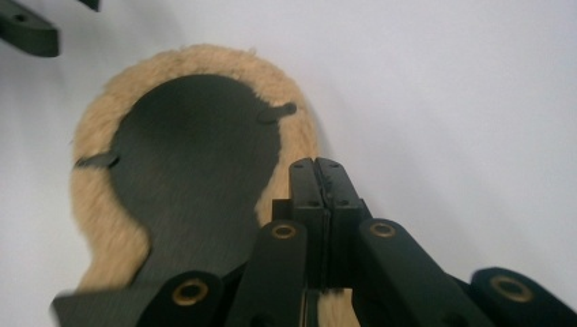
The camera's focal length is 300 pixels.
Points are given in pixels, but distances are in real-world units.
As the crow flies, pixel (573,166) to pixel (391,38) is 14.1 centimeters.
Measured from the camera, pixel (573,166) is 18.3 centimeters away.
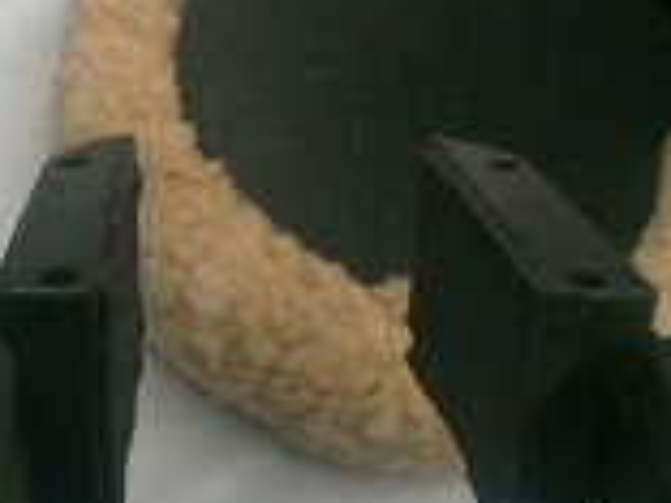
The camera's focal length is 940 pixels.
As the crow flies, pixel (32,423) to pixel (148,406) is 8.0 centimeters.
Measured from the camera, pixel (453,367) is 10.0 centimeters away.
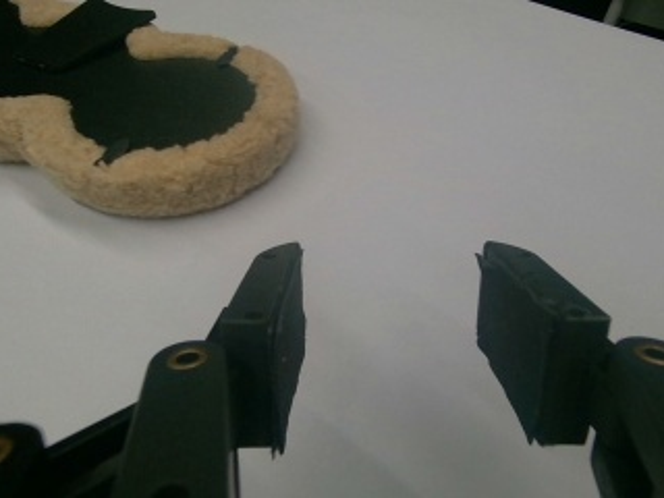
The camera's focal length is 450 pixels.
As the crow flies, pixel (405,111) to pixel (526,189) is 9.2 centimeters.
Measured from the camera, pixel (237,270) is 19.9 centimeters away.
